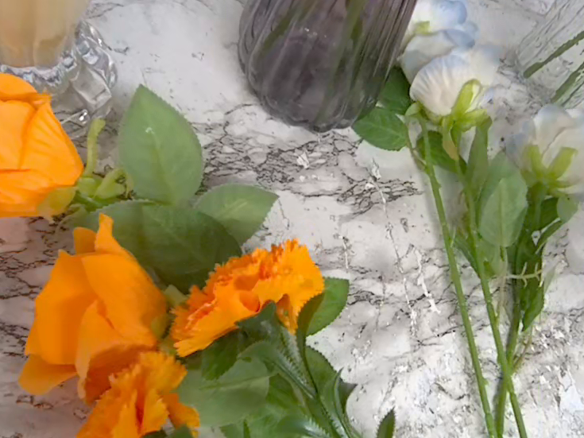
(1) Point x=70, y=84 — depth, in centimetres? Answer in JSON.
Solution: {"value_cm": 32.4}
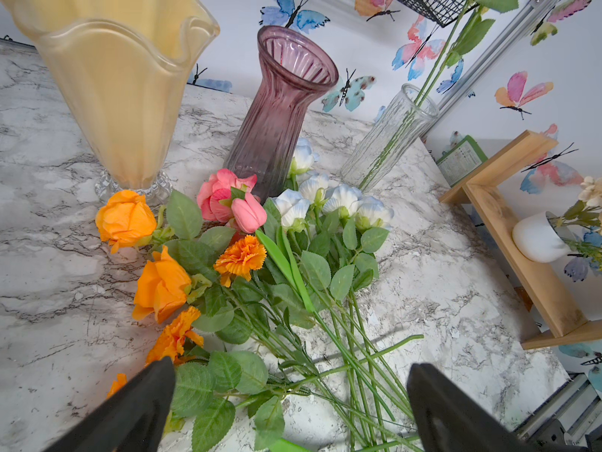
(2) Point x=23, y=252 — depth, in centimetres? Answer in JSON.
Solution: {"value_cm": 26.0}
